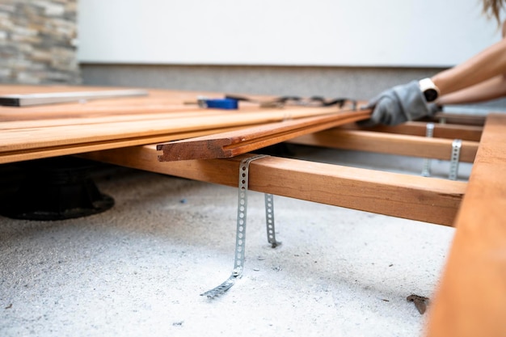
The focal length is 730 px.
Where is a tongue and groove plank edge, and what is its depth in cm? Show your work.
Pixel: (252, 137)
Opposite edges: (158, 157), (370, 111)
Span in pixels = sqrt((370 - 158)**2 + (157 - 111)**2) = 217 px
True span ~ 33.8 cm
Depth = focal length * true span / span in pixels = 730 * 33.8 / 217 = 113.7 cm
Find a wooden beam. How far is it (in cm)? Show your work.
Pixel: (314, 181)
Opposite edges: (81, 155), (459, 204)
Span in pixels = sqrt((459 - 81)**2 + (204 - 155)**2) = 381 px
True span ~ 56.7 cm
Depth = focal length * true span / span in pixels = 730 * 56.7 / 381 = 108.6 cm
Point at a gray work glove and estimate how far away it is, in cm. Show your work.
Pixel: (399, 106)
Opposite edges: (359, 122), (435, 104)
Span in pixels = sqrt((435 - 359)**2 + (122 - 104)**2) = 78 px
True span ~ 18.7 cm
Depth = focal length * true span / span in pixels = 730 * 18.7 / 78 = 175.0 cm
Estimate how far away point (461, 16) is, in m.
2.35
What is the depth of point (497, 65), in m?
1.60
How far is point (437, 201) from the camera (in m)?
1.01
